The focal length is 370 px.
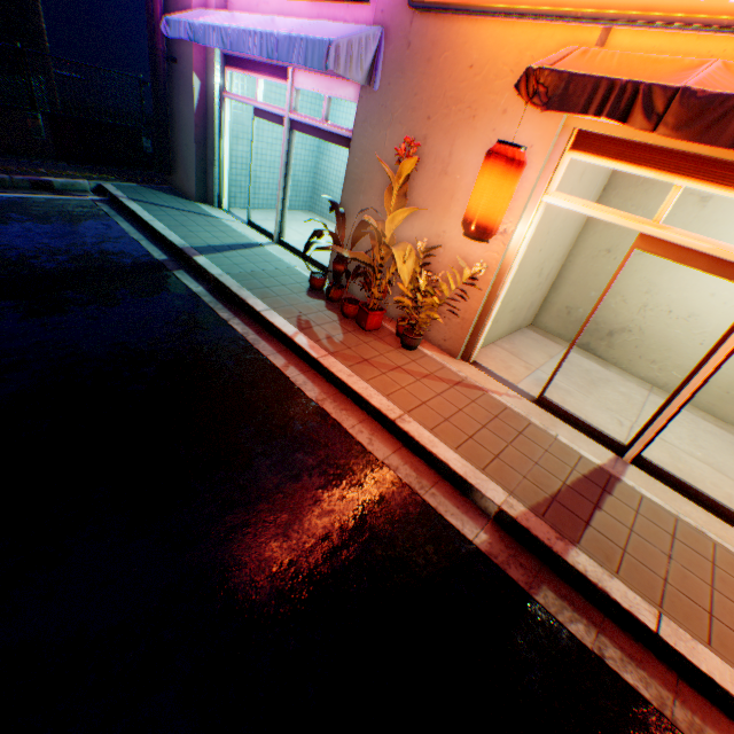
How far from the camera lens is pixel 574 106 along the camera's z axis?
3.20 metres

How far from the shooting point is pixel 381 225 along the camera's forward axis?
5.60 meters

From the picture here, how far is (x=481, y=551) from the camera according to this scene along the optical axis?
3.30 meters

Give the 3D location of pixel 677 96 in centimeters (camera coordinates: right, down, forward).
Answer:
(233, -203, 276)

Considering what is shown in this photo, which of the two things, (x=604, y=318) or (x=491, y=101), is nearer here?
(x=491, y=101)

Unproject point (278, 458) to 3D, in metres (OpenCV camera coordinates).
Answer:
(-0.88, 0.90, 3.62)

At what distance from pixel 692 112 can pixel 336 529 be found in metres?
4.25

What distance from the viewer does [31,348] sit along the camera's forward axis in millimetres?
4078

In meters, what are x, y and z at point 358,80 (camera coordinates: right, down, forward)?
(-0.12, -4.06, 5.20)

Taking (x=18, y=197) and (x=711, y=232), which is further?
(x=18, y=197)

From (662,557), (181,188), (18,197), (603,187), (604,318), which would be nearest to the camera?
(662,557)

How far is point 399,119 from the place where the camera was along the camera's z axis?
528cm

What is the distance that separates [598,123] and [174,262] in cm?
662

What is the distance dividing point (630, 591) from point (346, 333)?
4289mm

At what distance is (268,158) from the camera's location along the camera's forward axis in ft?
31.8

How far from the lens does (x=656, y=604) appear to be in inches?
119

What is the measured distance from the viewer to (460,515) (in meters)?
3.55

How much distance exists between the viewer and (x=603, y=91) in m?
3.04

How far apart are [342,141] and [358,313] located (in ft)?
10.1

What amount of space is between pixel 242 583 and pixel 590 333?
720 centimetres

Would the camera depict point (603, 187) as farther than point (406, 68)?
Yes

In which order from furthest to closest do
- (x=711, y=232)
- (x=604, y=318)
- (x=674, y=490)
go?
(x=604, y=318) > (x=711, y=232) > (x=674, y=490)

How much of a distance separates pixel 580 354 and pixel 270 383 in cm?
588
